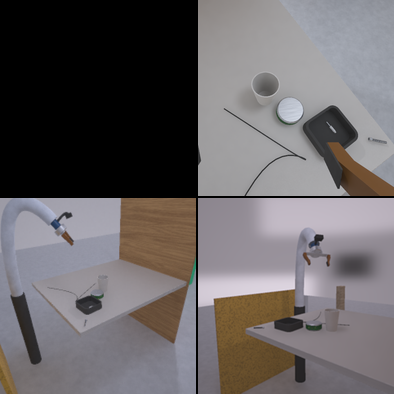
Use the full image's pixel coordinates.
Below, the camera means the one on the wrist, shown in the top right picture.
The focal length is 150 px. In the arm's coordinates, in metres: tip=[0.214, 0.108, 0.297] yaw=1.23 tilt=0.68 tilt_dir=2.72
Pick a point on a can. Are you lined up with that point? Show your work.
Can: pixel (289, 110)
Spot straight below the gripper: (262, 154)
Error right in the image ≈ 0.081 m
Error up in the image ≈ 0.123 m
Image right, in the arm's axes = (cos(yaw), sin(yaw)) = (cos(1.23), sin(1.23)) = (0.334, 0.942)
Image up, in the arm's axes = (-sin(yaw), cos(yaw)) = (-0.942, 0.334)
Move = error right * image right + error up * image up = 0.081 * (0.334, 0.942) + 0.123 * (-0.942, 0.334) = (-0.089, 0.117) m
New position = tip + move = (0.214, 0.108) + (-0.089, 0.117) = (0.125, 0.225) m
Length of the move = sqrt((-0.089)^2 + 0.117^2) = 0.147 m
Lined up (within 0.02 m)? 0.147 >= 0.02, so no
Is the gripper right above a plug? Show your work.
Plug: pixel (331, 127)
Spot straight below the gripper: (262, 154)
Error right in the image ≈ 0.216 m
Error up in the image ≈ 0.076 m
Image right, in the arm's axes = (cos(yaw), sin(yaw)) = (cos(1.23), sin(1.23)) = (0.334, 0.942)
Image up, in the arm's axes = (-sin(yaw), cos(yaw)) = (-0.942, 0.334)
Move = error right * image right + error up * image up = 0.216 * (0.334, 0.942) + 0.076 * (-0.942, 0.334) = (0.001, 0.229) m
New position = tip + move = (0.214, 0.108) + (0.001, 0.229) = (0.215, 0.337) m
Length of the move = sqrt(0.001^2 + 0.229^2) = 0.229 m
Lined up (within 0.02 m)? 0.229 >= 0.02, so no
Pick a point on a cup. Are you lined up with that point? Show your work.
Cup: pixel (265, 87)
Spot straight below the gripper: (262, 154)
Error right in the image ≈ 0.006 m
Error up in the image ≈ 0.204 m
Image right, in the arm's axes = (cos(yaw), sin(yaw)) = (cos(1.23), sin(1.23)) = (0.334, 0.942)
Image up, in the arm's axes = (-sin(yaw), cos(yaw)) = (-0.942, 0.334)
Move = error right * image right + error up * image up = 0.006 * (0.334, 0.942) + 0.204 * (-0.942, 0.334) = (-0.190, 0.074) m
New position = tip + move = (0.214, 0.108) + (-0.190, 0.074) = (0.024, 0.182) m
Length of the move = sqrt((-0.190)^2 + 0.074^2) = 0.204 m
Lined up (within 0.02 m)? 0.204 >= 0.02, so no
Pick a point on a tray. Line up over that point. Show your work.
Tray: pixel (326, 133)
Spot straight below the gripper: (262, 154)
Error right in the image ≈ 0.199 m
Error up in the image ≈ 0.060 m
Image right, in the arm's axes = (cos(yaw), sin(yaw)) = (cos(1.23), sin(1.23)) = (0.334, 0.942)
Image up, in the arm's axes = (-sin(yaw), cos(yaw)) = (-0.942, 0.334)
Move = error right * image right + error up * image up = 0.199 * (0.334, 0.942) + 0.060 * (-0.942, 0.334) = (0.010, 0.207) m
New position = tip + move = (0.214, 0.108) + (0.010, 0.207) = (0.224, 0.315) m
Length of the move = sqrt(0.010^2 + 0.207^2) = 0.207 m
Lined up to begin with (within 0.02 m)? 0.207 >= 0.02, so no
